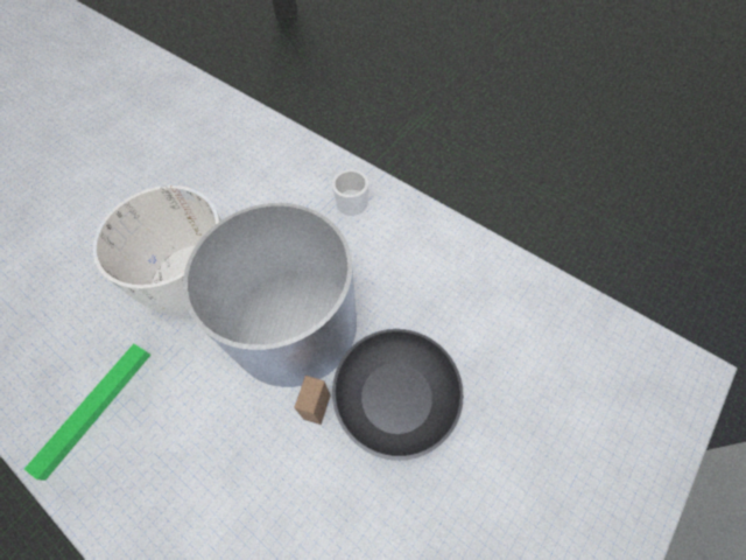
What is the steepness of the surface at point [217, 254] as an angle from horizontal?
89 deg

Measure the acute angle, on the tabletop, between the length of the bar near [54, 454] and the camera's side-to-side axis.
60 deg

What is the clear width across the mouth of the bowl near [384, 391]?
0.12 m

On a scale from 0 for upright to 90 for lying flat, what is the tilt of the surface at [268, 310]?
90 deg

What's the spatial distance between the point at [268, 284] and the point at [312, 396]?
0.17 m

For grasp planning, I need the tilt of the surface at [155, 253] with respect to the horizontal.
77 deg

